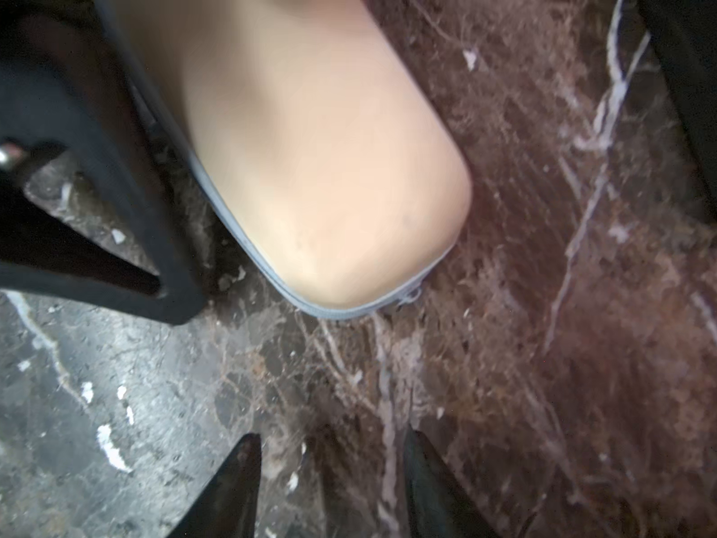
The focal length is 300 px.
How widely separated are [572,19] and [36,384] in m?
0.29

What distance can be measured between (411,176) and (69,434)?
0.16 m

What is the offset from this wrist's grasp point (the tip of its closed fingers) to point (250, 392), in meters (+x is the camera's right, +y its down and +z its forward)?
(-0.039, -0.006, 0.025)

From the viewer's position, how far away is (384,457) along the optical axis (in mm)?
123

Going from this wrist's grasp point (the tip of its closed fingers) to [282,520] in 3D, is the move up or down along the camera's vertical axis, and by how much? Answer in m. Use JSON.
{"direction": "down", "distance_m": 0.039}

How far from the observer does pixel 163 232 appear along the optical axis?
85mm

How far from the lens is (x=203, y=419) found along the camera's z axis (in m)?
0.11

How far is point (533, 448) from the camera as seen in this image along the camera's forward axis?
133 millimetres

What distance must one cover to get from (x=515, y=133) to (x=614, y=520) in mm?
160

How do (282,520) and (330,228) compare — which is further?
(282,520)

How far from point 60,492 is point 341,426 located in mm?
111

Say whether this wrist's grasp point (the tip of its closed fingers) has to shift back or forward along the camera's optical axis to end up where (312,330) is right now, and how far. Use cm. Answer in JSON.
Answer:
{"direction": "forward", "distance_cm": 3.2}

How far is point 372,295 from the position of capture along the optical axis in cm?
9.4

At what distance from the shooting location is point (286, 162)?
3.52 inches

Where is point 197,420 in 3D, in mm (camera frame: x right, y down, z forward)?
(-65, 57, 113)

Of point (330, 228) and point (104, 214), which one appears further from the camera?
point (104, 214)

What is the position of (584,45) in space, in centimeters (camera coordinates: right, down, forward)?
(10.9, -10.1, 16.3)

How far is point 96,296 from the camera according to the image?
0.275ft

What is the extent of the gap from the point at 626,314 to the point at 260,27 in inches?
7.14

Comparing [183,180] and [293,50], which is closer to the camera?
[293,50]

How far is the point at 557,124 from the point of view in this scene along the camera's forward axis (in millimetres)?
155

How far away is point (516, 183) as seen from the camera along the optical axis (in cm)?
14.8

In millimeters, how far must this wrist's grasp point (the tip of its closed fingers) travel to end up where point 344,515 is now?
46

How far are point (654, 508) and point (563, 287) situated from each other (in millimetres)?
92

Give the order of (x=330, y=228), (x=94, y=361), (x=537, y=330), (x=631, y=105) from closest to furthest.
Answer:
(x=330, y=228), (x=94, y=361), (x=537, y=330), (x=631, y=105)

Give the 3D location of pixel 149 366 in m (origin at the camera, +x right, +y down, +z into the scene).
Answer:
(-0.085, 0.037, 0.113)

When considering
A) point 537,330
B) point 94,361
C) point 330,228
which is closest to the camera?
point 330,228
